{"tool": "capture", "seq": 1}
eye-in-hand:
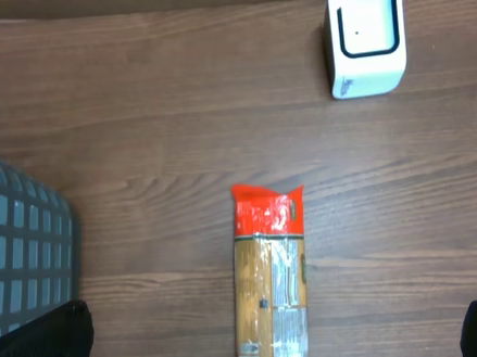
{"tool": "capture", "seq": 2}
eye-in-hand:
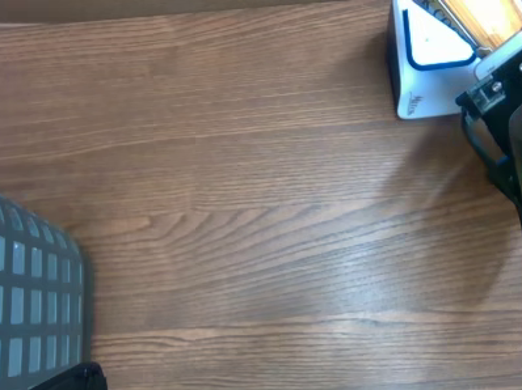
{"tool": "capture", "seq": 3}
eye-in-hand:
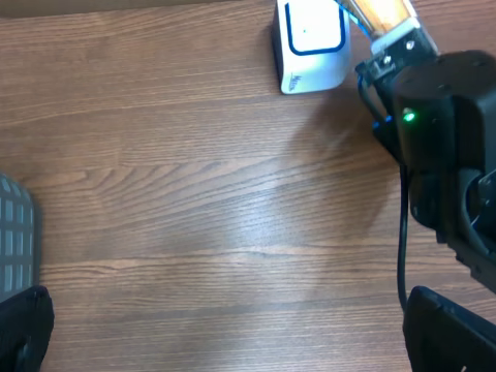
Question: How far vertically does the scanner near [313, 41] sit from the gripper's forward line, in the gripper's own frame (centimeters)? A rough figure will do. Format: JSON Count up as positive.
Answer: {"up_cm": 5}

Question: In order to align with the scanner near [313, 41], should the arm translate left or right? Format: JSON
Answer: {"answer": "right"}

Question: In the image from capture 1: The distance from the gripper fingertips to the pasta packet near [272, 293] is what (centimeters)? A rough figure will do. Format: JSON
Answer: {"answer_cm": 32}

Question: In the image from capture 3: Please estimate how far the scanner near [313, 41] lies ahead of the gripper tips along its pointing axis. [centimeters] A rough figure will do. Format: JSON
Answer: {"answer_cm": 40}

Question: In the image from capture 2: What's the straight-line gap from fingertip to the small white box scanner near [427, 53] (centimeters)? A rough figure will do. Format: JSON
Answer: {"answer_cm": 41}

